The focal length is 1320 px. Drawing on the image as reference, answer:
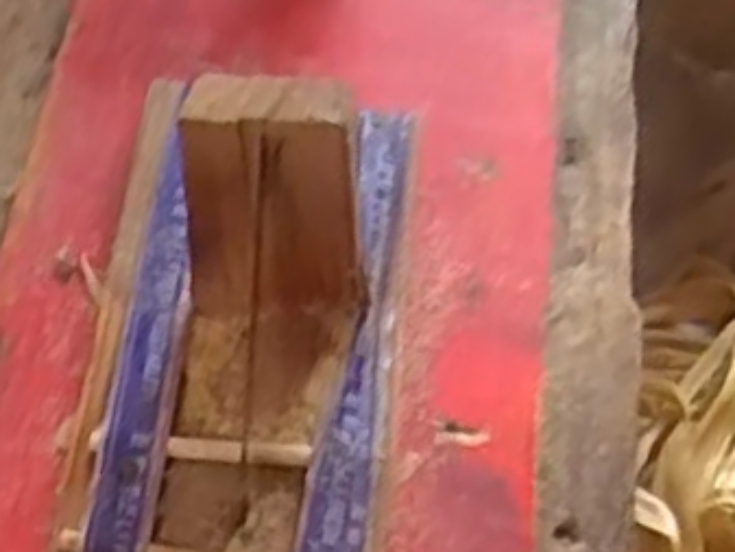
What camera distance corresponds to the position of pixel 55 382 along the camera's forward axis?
1.250ft

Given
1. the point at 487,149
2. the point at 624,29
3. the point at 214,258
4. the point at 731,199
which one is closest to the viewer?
the point at 214,258

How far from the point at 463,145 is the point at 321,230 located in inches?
4.04

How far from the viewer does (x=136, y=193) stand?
38.8cm

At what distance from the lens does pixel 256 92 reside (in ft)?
1.073

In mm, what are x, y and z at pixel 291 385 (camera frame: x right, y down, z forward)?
(-21, 30, 365)

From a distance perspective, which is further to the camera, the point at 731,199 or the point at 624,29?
the point at 731,199

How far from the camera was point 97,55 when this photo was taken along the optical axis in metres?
0.439

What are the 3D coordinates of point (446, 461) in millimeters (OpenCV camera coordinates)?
(22, 52, 379)

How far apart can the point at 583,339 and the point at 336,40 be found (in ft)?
0.430

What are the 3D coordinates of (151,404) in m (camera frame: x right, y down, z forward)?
(-0.059, 0.035, 0.355)

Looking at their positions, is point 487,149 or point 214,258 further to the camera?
point 487,149

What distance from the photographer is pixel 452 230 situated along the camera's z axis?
41.8cm

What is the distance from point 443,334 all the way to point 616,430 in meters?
0.057

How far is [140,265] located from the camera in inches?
14.94

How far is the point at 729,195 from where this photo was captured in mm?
920

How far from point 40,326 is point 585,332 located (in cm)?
16.7

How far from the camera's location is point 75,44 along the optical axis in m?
0.442

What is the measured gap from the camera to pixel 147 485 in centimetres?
34.4

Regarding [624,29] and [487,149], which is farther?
[624,29]

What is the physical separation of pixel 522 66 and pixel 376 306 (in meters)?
0.119

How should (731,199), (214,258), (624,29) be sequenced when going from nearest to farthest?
1. (214,258)
2. (624,29)
3. (731,199)

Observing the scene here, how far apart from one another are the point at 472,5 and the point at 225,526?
0.212m
